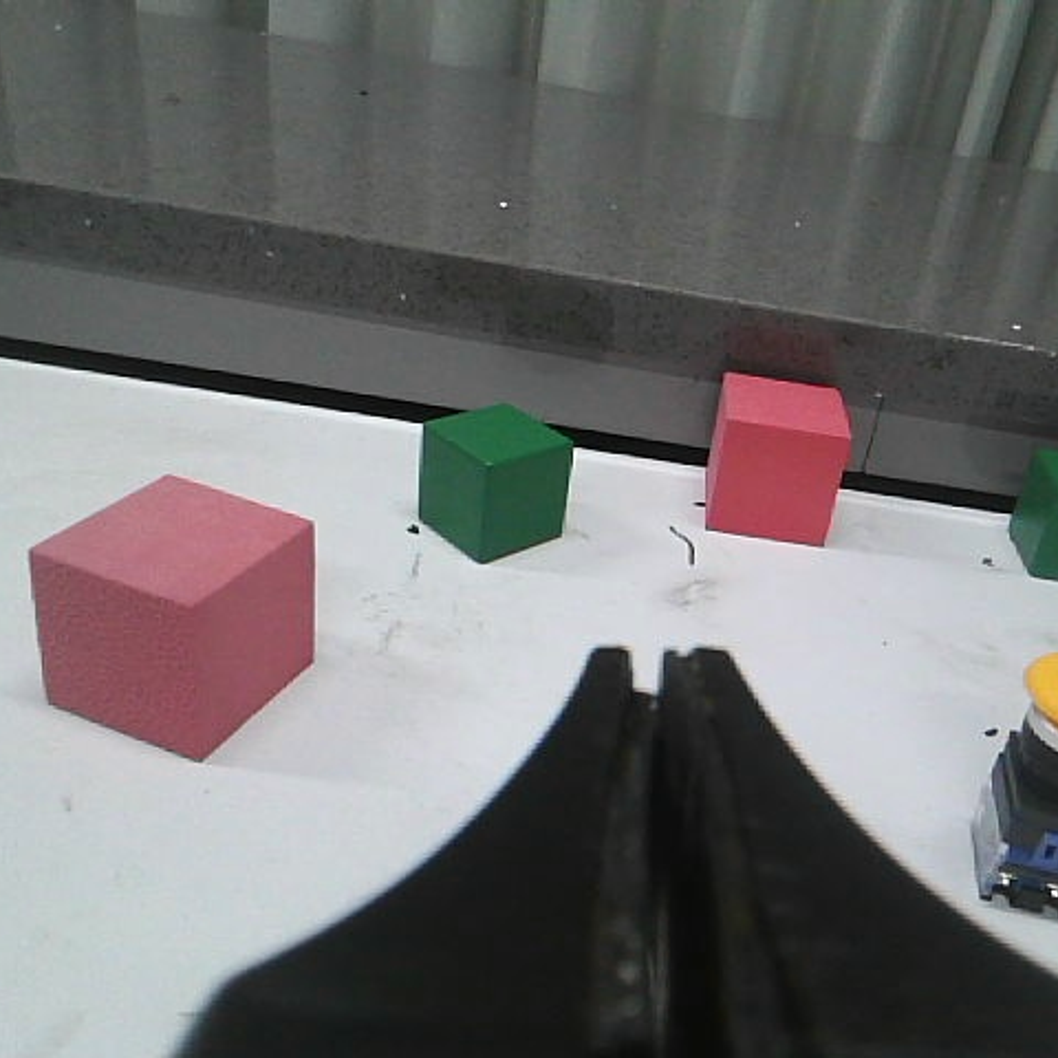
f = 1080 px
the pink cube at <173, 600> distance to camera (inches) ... 12.4
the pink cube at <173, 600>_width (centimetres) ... 9.4
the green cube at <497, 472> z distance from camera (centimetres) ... 44.8
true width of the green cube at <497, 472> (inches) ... 2.5
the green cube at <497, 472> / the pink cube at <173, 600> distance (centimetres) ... 15.6
